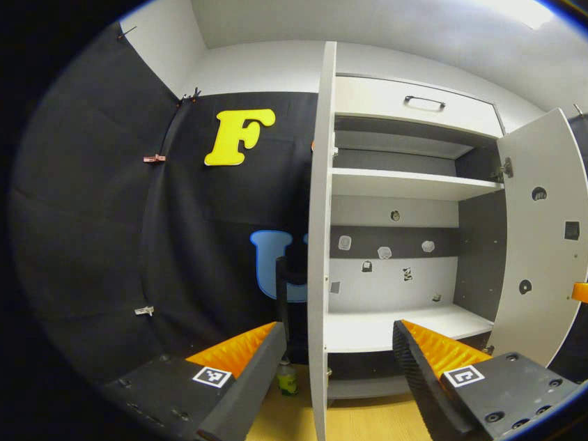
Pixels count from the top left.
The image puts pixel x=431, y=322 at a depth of forty-four centimetres.
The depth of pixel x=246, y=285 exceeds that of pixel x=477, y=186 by thirty-five centimetres.
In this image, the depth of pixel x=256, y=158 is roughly seventy-six centimetres.
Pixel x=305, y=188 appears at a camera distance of seventy-five centimetres.
